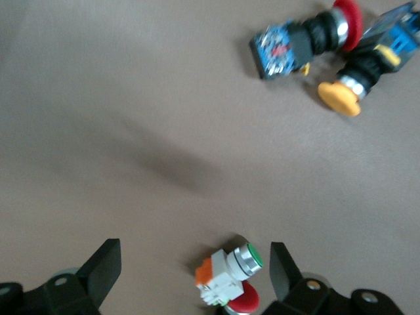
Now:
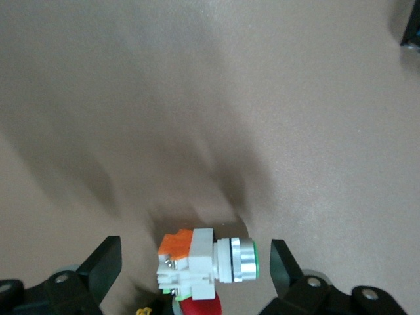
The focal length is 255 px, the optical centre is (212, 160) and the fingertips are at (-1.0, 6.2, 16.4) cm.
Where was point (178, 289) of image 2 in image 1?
[220, 299]
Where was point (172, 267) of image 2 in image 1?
[208, 289]
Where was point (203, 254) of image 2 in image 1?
[220, 272]
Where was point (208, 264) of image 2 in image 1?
[226, 276]
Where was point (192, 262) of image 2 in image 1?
[217, 280]
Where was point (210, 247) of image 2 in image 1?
[224, 263]
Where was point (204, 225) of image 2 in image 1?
[216, 249]
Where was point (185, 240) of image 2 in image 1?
[208, 267]
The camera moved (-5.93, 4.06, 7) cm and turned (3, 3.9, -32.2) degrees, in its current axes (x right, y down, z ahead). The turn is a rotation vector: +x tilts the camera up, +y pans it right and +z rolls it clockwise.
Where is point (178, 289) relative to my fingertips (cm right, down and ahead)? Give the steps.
Same point in image 1: (220, 299)
Lens distortion: small
With the camera's turn undone = (220, 299) rotated by (-3, -3.9, 32.2) degrees = (121, 295)
Parallax in x = 121 − 178 = -57 px
Pixels from centre = 121 − 212 = -91 px
Depth = (focal length × move right − pixels from centre × move ahead) ÷ parallax = (255 × (-5.93) − (-91) × 7) ÷ (-57) = (-1512.15 − (-637)) ÷ (-57) = -875.15 ÷ (-57) = 15.4 cm
Right of the camera = (x − centre x) × depth ÷ focal length = (178 − 212) × 15.4 ÷ 255 = -2.1 cm
Down from the camera = (y − centre y) × depth ÷ focal length = (289 − 160) × 15.4 ÷ 255 = 7.8 cm
Offset = (right, down, depth) − fingertips = (-2.1, 7.8, 15.4) − (-1.0, 6.2, 16.4) = (-1.1, 1.6, -1.0) cm
Between the fingers? maybe
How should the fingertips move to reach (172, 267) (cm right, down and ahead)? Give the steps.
Same point in image 1: (208, 289)
Lens distortion: small
With the camera's turn undone = (208, 289) rotated by (-3, -3.9, 32.2) degrees = (116, 279)
Parallax in x = 116 − 172 = -56 px
Pixels from centre = 116 − 212 = -96 px
Depth = (focal length × move right − pixels from centre × move ahead) ÷ parallax = (255 × (-5.93) − (-96) × 7) ÷ (-56) = (-1512.15 − (-672)) ÷ (-56) = -840.15 ÷ (-56) = 15.0 cm
Right of the camera = (x − centre x) × depth ÷ focal length = (172 − 212) × 15.0 ÷ 255 = -2.4 cm
Down from the camera = (y − centre y) × depth ÷ focal length = (267 − 160) × 15.0 ÷ 255 = 6.3 cm
Offset = (right, down, depth) − fingertips = (-2.4, 6.3, 15.0) − (-1.0, 6.2, 16.4) = (-1.4, 0.1, -1.4) cm
Between the fingers? yes
